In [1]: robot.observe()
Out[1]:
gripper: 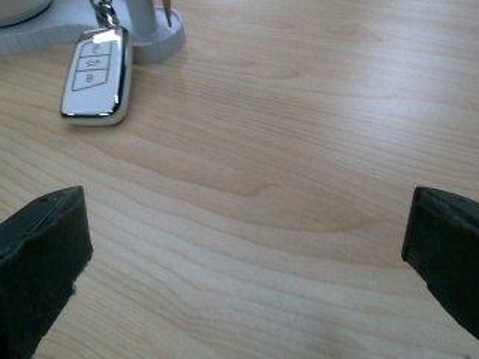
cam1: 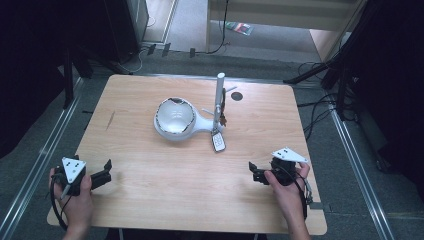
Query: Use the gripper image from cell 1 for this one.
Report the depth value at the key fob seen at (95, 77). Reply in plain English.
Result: It's about 19.5cm away.
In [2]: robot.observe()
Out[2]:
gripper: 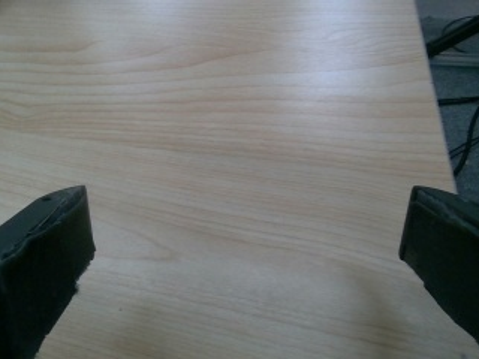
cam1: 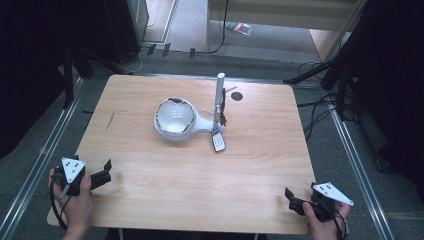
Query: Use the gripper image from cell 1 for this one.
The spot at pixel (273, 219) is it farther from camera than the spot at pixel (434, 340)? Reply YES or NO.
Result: YES.
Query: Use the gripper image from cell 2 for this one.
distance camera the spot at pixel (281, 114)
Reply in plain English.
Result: 16.0cm, roughly.
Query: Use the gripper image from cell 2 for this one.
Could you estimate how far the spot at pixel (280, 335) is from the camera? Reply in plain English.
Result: About 10.3cm from the camera.
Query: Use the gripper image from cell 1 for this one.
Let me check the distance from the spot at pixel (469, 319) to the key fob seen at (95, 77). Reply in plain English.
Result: Roughly 20.7cm.
